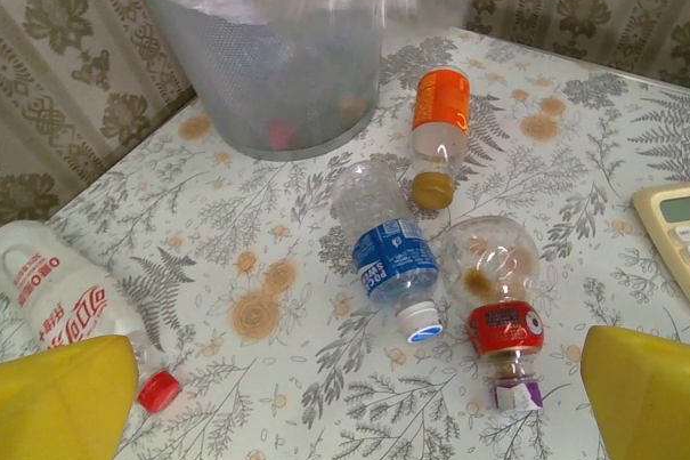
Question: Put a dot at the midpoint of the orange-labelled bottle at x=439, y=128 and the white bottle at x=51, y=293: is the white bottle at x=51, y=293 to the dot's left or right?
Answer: left

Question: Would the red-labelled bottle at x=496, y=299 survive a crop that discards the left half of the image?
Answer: yes

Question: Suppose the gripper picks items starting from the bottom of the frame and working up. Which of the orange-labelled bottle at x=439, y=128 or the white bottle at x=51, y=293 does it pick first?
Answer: the white bottle

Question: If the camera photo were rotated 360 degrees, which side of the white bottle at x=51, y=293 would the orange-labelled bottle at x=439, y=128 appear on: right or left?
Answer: right

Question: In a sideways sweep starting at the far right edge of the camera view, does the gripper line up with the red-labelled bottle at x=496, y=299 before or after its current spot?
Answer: before

